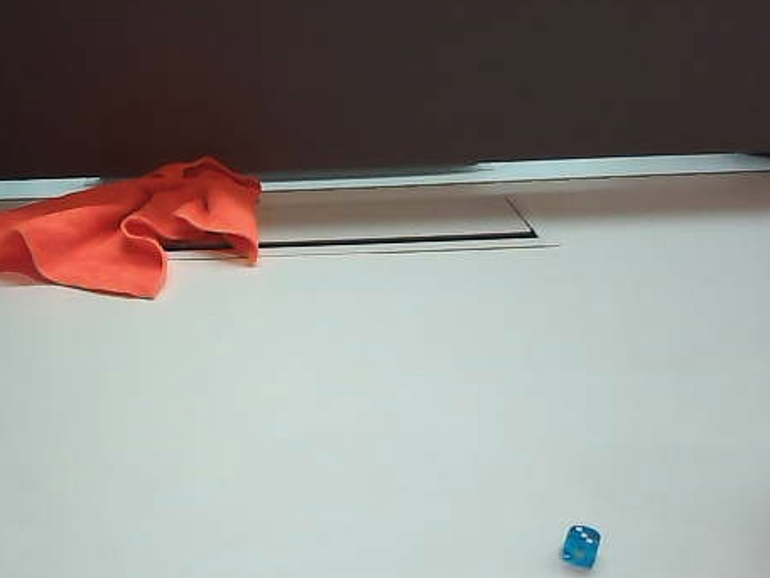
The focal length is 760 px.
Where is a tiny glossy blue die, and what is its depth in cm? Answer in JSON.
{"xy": [583, 538], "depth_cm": 29.5}
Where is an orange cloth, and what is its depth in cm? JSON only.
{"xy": [98, 237], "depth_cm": 58.0}
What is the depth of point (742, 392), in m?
0.397
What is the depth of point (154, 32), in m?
0.618
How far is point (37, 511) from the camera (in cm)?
33.8
